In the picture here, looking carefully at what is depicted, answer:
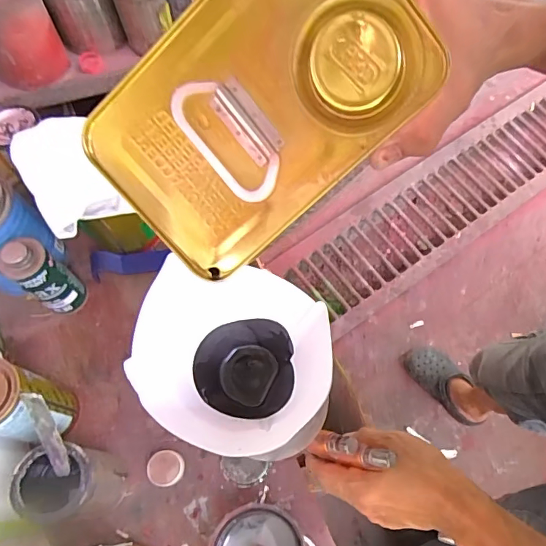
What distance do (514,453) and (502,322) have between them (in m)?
0.392

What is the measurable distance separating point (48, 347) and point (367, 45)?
570 mm

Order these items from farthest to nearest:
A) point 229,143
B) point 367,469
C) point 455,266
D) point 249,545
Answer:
1. point 455,266
2. point 249,545
3. point 367,469
4. point 229,143

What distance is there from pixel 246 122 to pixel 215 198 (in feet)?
0.136

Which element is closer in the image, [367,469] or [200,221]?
[200,221]

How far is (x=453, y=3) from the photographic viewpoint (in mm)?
258

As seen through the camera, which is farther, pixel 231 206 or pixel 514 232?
pixel 514 232

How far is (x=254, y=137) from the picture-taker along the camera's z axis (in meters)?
0.241

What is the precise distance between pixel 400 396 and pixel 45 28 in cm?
109.8

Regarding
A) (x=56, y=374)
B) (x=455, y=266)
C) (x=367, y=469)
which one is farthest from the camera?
(x=455, y=266)

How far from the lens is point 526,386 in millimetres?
644

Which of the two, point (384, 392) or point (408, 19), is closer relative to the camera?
point (408, 19)

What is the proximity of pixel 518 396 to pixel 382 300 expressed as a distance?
65.0 cm

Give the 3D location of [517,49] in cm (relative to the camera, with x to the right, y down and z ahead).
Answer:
(16.1, -14.4, 29.5)

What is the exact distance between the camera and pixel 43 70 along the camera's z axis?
739mm

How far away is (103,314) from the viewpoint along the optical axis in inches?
25.25

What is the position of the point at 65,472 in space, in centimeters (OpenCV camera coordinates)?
(-21.1, 20.8, 47.9)

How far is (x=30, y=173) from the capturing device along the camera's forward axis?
556 mm

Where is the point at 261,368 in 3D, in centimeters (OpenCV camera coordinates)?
(-0.7, 6.9, 31.8)

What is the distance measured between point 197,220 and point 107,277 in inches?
17.35

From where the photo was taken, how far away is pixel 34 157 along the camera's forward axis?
1.836 ft

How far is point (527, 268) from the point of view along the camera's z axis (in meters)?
1.362

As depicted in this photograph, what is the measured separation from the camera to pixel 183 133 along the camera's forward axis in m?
0.247
